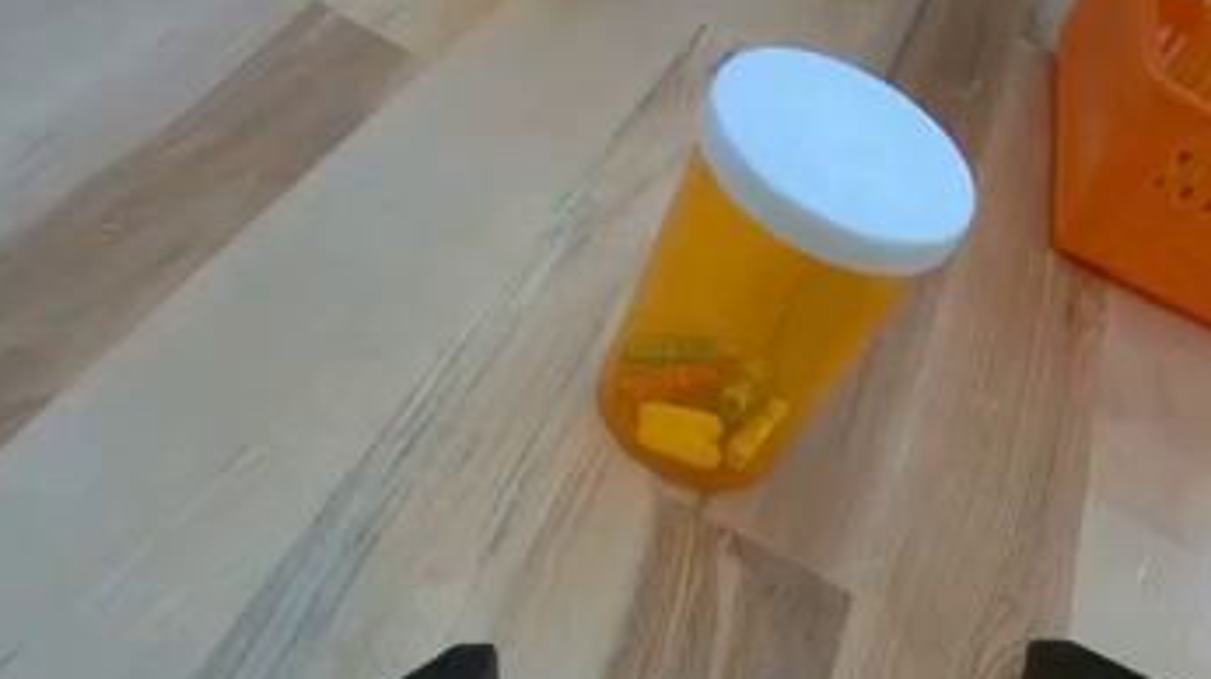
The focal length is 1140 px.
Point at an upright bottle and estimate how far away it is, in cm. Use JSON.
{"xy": [775, 278], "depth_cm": 17.1}
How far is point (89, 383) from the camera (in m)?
0.180
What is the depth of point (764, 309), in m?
0.178
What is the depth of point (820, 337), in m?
0.181
